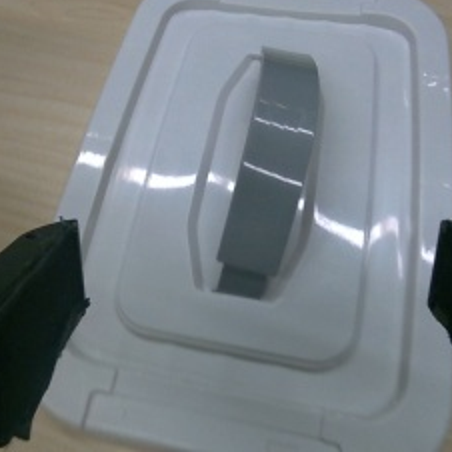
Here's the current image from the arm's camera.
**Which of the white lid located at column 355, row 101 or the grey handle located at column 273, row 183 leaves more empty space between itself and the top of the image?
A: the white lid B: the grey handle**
B

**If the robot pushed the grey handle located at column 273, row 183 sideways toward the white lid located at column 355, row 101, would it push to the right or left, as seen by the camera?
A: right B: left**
A

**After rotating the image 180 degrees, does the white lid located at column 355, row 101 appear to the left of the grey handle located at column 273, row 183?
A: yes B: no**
A

